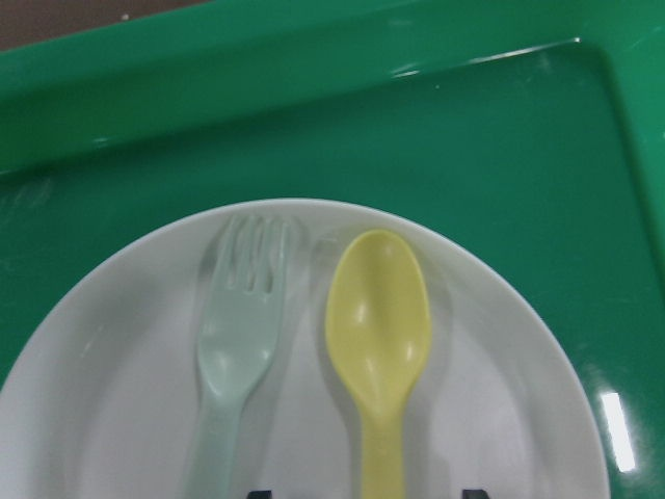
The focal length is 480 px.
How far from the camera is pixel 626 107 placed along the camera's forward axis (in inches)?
6.55

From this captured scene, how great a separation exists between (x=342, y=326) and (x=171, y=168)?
8.0 centimetres

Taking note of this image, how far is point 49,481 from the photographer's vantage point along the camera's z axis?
0.152m

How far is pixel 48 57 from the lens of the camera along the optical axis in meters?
0.136

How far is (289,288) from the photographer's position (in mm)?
158

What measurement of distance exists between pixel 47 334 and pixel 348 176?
10.6 cm

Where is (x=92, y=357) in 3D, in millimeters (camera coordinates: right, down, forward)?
(-76, 34, 153)

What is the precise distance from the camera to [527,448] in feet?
0.514

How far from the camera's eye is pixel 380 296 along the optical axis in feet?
0.485

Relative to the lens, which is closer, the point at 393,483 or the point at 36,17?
the point at 393,483

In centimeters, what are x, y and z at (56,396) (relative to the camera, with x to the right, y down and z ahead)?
(-8.6, 4.5, 15.0)

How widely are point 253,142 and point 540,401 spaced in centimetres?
12.7

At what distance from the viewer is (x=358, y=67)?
0.516ft

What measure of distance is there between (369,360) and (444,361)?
2.8 cm

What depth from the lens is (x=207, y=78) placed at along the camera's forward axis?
0.147m

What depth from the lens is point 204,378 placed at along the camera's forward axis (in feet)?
0.489

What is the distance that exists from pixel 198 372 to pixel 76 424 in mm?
42

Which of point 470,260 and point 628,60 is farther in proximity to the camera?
point 628,60

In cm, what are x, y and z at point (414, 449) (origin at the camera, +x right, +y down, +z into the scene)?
(2.7, 6.4, 15.7)

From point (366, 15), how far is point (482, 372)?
0.380ft

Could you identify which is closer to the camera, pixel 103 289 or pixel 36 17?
pixel 103 289
